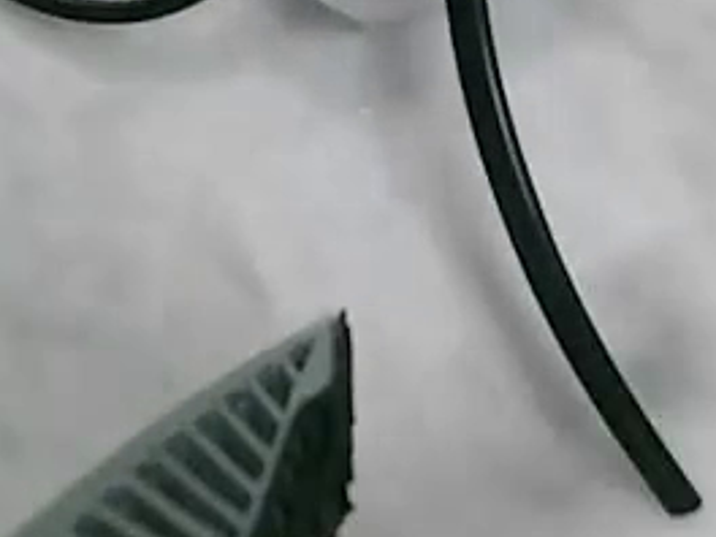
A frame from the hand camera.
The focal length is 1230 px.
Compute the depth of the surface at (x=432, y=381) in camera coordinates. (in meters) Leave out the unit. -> 0.155
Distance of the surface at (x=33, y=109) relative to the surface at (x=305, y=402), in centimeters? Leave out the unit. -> 8.0
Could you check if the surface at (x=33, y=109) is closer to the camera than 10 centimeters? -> no
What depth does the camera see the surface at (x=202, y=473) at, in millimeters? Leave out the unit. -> 106
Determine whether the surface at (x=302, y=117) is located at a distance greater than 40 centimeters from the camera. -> no
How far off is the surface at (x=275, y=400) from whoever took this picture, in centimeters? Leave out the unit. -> 11.6
